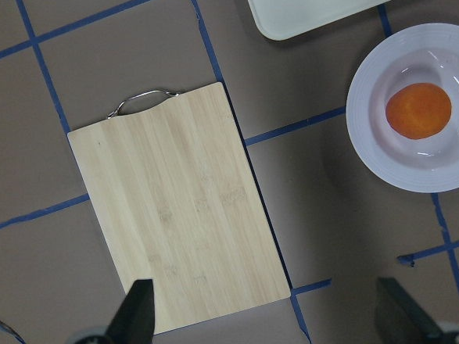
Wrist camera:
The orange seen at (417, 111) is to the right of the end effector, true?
Yes
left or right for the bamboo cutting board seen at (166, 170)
Left
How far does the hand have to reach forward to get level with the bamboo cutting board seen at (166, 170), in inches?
14.8 inches
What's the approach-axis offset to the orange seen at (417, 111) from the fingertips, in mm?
305 millimeters
